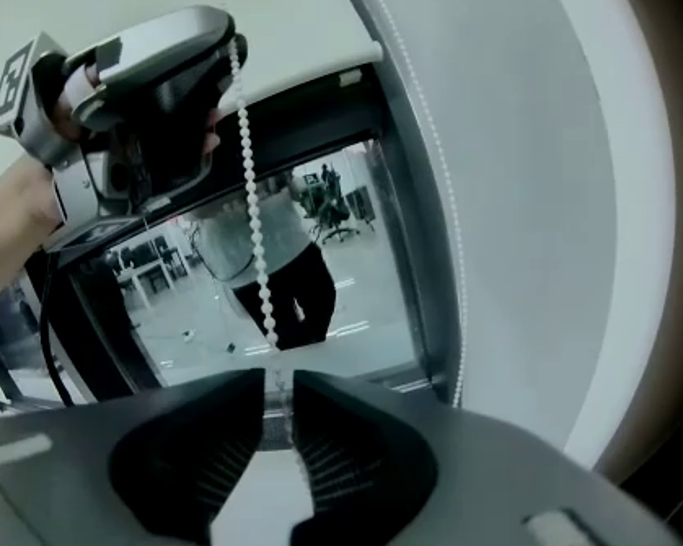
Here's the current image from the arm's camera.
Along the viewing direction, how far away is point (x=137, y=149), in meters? 0.122 m
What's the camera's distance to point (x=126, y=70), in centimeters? 7.0 cm
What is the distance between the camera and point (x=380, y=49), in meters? 0.255 m
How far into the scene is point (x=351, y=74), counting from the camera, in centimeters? 29.4 cm
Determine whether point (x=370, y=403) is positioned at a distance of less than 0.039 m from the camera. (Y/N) N
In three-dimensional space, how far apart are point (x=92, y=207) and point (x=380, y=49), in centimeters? 36.3 cm
